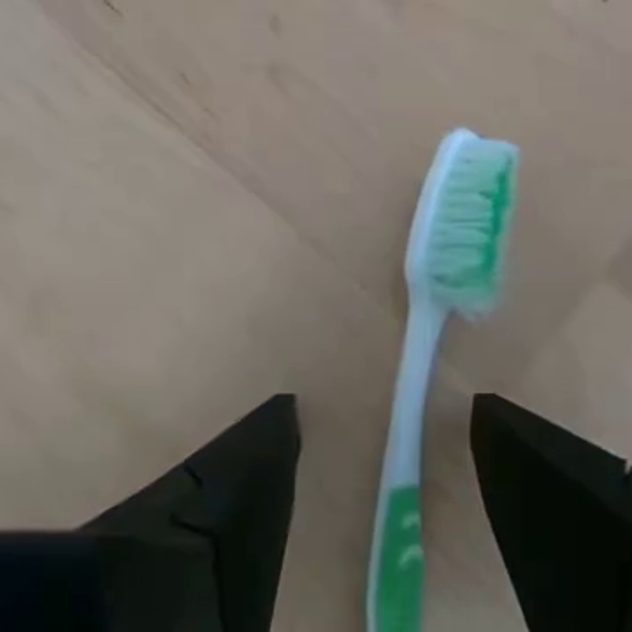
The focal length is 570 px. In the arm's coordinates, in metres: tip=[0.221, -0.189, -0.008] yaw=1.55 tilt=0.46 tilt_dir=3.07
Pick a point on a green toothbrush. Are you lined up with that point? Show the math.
Green toothbrush: at (416, 359)
Going straight down, the gripper lands at: (381, 414)
Offset right in the image ≈ 0.007 m
Offset up in the image ≈ 0.011 m
Image right, in the arm's axes = (cos(yaw), sin(yaw)) = (cos(1.55), sin(1.55)) = (0.021, 1.000)
Image up, in the arm's axes = (-sin(yaw), cos(yaw)) = (-1.000, 0.021)
Move = offset right × image right + offset up × image up = 0.007 × (0.021, 1.000) + 0.011 × (-1.000, 0.021) = (-0.011, 0.007) m
New position = tip + move = (0.221, -0.189) + (-0.011, 0.007) = (0.210, -0.182) m
Distance to move = √((-0.011)² + 0.007²) = 0.013 m
Lined up (within 0.02 m)? 0.013 < 0.02, so yes
